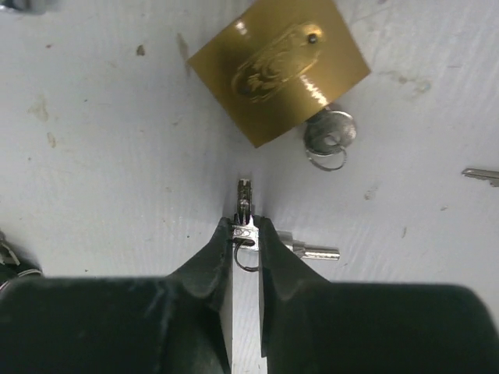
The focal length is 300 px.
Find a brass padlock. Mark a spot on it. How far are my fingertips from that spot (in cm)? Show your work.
Where the fingertips would meet: at (247, 225), depth: about 14.9 cm
Brass padlock: at (286, 58), depth: about 9.4 cm
Forward = object depth - fingertip depth = 9.4 - 14.9 = -5.5 cm
Right of the fingertips: about 1.3 cm
Down from the fingertips: about -5.8 cm
Total distance = sqrt(forward^2 + right^2 + down^2) = sqrt((-5.5)^2 + 1.3^2 + (-5.8)^2) = 8.1 cm
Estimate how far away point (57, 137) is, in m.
0.133
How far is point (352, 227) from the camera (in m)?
0.148
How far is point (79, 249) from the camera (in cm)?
16.9
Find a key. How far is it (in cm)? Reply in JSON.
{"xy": [480, 174], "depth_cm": 12.9}
